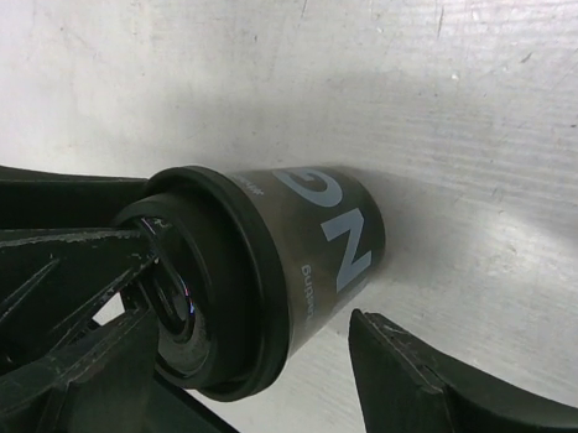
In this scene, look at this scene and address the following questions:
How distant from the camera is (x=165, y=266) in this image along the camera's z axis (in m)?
0.171

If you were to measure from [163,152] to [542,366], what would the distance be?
24.8 centimetres

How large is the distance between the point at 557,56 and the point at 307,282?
11.5 centimetres

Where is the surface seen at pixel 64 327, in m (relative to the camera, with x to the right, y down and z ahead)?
(-0.085, 0.042, 0.178)

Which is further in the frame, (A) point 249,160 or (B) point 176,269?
(A) point 249,160

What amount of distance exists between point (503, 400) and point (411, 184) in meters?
0.149

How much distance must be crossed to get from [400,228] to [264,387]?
0.099 metres

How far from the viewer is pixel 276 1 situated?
24.0cm

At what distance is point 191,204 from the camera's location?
0.160 m

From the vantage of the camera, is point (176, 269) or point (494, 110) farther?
point (494, 110)

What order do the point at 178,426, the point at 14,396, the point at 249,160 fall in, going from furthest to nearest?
1. the point at 178,426
2. the point at 249,160
3. the point at 14,396

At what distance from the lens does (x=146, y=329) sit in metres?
0.129

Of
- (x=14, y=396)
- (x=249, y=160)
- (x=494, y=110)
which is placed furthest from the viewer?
(x=249, y=160)

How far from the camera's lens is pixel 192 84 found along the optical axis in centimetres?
29.2

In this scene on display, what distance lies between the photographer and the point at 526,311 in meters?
0.197

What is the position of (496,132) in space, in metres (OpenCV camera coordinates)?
(0.078, -0.031, 0.190)

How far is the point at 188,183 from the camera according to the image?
0.168m

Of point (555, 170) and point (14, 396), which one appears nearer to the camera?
point (14, 396)

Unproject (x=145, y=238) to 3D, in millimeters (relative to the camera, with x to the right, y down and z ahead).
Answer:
(-51, 8, 171)

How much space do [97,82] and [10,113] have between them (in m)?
0.186

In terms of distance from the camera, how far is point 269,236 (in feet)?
0.516

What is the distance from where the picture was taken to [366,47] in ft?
0.707
